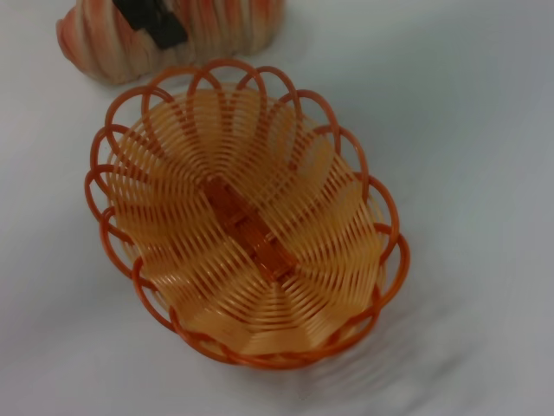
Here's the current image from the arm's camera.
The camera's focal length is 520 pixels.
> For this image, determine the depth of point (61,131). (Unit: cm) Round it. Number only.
33
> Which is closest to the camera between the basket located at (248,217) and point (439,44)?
basket located at (248,217)
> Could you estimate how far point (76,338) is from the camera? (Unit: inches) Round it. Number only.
10
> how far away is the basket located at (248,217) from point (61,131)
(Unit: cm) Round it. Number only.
14
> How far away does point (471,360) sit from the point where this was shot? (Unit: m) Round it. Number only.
0.23
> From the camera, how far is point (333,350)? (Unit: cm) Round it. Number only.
20
